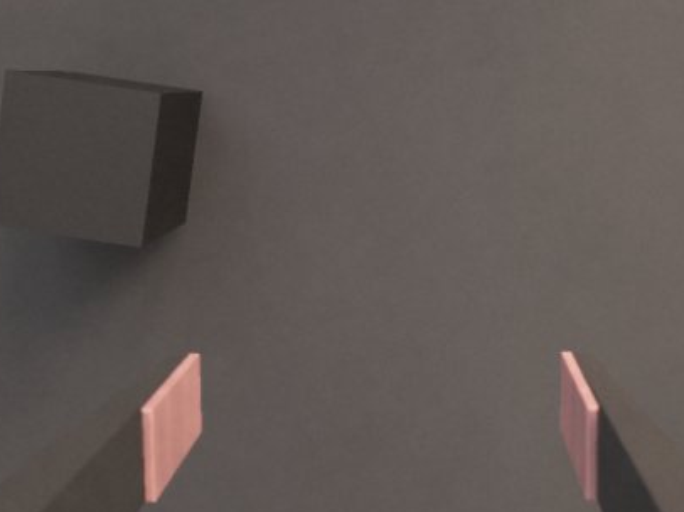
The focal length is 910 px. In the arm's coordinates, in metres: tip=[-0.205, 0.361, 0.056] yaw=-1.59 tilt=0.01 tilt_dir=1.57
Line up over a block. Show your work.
Block: at (93, 157)
Going straight down, the gripper lands at: (403, 275)
Gap right in the picture ≈ -0.077 m
Gap up in the picture ≈ 0.040 m
Picture right, in the arm's axes = (cos(yaw), sin(yaw)) = (cos(-1.59), sin(-1.59)) = (-0.019, -1.000)
Picture up, in the arm's axes = (-sin(yaw), cos(yaw)) = (1.000, -0.019)
Move = gap right * picture right + gap up * picture up = -0.077 * (-0.019, -1.000) + 0.040 * (1.000, -0.019) = (0.041, 0.076) m
Target = tip + move = (-0.205, 0.361) + (0.041, 0.076) = (-0.164, 0.437) m
Length of the move = sqrt(0.041^2 + 0.076^2) = 0.086 m
Already lined up (within 0.02 m)? 0.086 >= 0.02, so no
